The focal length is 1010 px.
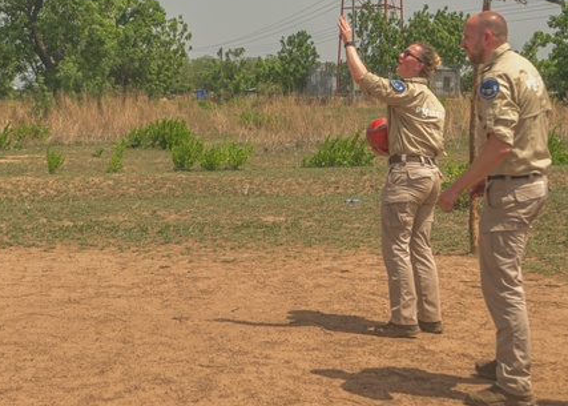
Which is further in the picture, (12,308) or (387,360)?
(12,308)

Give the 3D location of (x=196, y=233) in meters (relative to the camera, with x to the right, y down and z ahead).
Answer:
(-1.15, 0.40, 13.11)

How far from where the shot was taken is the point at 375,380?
6.82 meters

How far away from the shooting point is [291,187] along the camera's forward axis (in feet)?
63.1

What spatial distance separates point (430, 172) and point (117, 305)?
304 cm

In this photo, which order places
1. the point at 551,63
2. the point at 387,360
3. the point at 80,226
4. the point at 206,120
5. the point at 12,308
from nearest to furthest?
1. the point at 387,360
2. the point at 12,308
3. the point at 80,226
4. the point at 206,120
5. the point at 551,63

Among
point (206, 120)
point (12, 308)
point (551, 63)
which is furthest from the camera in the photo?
point (551, 63)

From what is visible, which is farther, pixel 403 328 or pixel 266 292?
pixel 266 292

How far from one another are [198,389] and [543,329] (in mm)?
3135

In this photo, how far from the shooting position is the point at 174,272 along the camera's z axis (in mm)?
10536

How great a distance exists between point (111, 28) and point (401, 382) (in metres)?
43.8

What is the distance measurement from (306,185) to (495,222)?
1328cm

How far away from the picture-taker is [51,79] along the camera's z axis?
4945 cm

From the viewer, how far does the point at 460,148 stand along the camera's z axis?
2771cm

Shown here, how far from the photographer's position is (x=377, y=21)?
2110 inches

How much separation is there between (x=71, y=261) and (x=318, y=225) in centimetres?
399

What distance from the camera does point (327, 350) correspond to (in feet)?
24.7

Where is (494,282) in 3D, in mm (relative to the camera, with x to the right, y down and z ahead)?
(1228, 468, 6248)

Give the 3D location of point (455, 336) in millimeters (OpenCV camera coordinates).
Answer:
(1294, 1015, 8053)

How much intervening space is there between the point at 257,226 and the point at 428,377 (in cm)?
693

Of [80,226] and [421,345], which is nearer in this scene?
[421,345]

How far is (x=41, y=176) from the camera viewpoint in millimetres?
21157

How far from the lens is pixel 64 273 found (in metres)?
10.4
